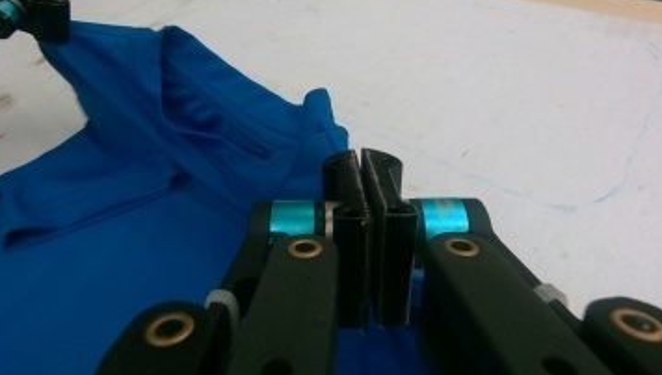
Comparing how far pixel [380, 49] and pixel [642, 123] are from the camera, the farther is pixel [380, 49].
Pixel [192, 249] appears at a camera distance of 20.9 cm.
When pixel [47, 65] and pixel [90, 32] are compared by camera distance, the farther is pixel [47, 65].
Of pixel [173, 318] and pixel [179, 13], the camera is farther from pixel [179, 13].
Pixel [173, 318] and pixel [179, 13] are 42.3 cm apart.
